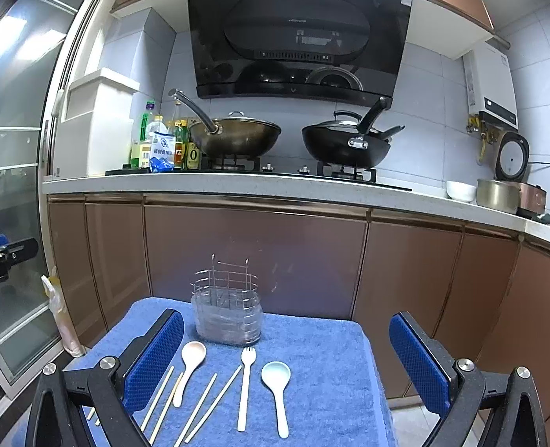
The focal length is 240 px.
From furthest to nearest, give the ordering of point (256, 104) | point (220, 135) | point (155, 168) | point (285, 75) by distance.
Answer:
point (256, 104), point (285, 75), point (155, 168), point (220, 135)

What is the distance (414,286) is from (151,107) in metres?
1.039

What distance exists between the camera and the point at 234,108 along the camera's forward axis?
103.3 centimetres

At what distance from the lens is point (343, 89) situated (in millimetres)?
899

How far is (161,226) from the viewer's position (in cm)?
57.0

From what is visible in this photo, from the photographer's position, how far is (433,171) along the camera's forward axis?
98.9 centimetres

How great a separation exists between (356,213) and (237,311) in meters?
0.330

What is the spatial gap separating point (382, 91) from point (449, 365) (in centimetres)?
110.2

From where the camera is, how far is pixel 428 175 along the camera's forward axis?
99.7 centimetres

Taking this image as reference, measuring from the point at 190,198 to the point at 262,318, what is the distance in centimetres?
31.8

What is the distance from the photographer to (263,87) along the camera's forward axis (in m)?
0.946

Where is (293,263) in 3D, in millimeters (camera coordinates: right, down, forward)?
(44, 93, 556)

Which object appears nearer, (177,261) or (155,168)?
(177,261)

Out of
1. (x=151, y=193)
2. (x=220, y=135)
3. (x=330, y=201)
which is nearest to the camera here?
(x=330, y=201)

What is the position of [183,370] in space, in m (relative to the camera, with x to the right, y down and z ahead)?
(-0.171, 0.264, 0.361)

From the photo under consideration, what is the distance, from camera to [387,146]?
70.1 centimetres

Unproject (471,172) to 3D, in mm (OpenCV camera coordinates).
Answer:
(1035, -298, 955)

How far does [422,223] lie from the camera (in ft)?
1.664

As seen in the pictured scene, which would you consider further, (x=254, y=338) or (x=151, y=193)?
(x=151, y=193)

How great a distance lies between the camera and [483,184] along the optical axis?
0.715 m

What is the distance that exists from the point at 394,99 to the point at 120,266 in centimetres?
129.5

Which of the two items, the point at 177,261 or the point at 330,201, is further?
the point at 177,261

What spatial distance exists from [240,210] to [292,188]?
127 millimetres
